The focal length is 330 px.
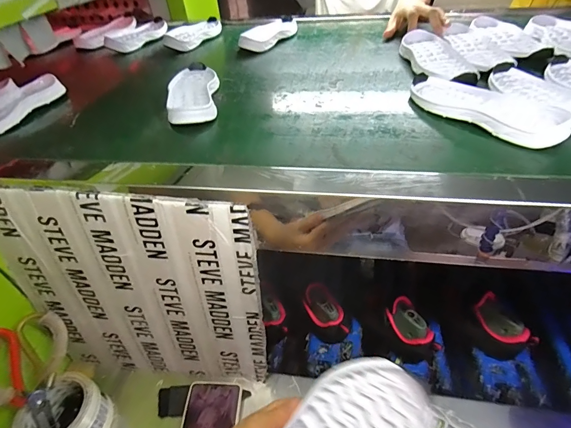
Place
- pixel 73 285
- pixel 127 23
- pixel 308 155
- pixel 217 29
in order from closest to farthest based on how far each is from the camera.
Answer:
pixel 308 155 < pixel 73 285 < pixel 217 29 < pixel 127 23

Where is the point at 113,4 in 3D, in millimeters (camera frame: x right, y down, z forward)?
(-502, -613, 957)

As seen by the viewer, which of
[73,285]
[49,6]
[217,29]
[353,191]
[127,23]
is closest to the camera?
[353,191]

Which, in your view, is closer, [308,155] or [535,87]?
[308,155]

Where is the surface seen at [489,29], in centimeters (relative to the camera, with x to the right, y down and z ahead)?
(40.2, -36.2, 64.5)

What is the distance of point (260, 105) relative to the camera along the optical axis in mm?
495

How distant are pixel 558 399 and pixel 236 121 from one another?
684mm

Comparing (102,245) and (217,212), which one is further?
(102,245)

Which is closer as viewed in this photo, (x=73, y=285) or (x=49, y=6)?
(x=73, y=285)

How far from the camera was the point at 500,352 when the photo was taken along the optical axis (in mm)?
548

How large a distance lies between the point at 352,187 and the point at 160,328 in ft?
1.15

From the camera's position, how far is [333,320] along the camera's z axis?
0.55m

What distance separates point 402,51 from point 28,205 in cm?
62.2

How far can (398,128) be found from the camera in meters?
0.41

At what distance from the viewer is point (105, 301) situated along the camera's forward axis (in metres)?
0.46

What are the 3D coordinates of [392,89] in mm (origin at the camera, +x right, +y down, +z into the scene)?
(164, -190, 500)

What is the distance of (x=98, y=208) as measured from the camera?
35.9cm

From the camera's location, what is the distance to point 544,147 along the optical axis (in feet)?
1.16

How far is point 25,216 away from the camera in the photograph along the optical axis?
15.16 inches

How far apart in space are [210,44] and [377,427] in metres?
0.79

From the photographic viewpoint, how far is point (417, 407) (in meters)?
0.24

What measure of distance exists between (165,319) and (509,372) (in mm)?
552

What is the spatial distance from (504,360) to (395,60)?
55.3 cm
